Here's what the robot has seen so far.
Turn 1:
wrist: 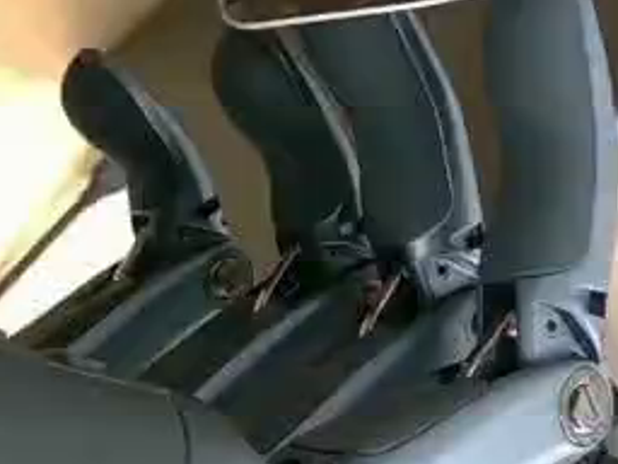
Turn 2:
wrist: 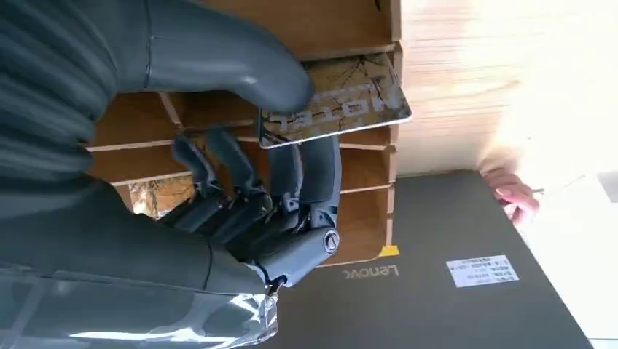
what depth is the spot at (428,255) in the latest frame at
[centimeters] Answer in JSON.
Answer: {"result_cm": 33.3}
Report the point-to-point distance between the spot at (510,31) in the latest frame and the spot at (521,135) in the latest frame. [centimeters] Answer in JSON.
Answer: {"result_cm": 17.7}
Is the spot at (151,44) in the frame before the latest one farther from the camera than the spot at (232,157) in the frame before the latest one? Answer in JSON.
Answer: {"result": true}
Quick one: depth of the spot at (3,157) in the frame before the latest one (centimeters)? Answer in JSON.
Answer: {"result_cm": 45.2}
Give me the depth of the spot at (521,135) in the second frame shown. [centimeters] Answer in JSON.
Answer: {"result_cm": 35.2}
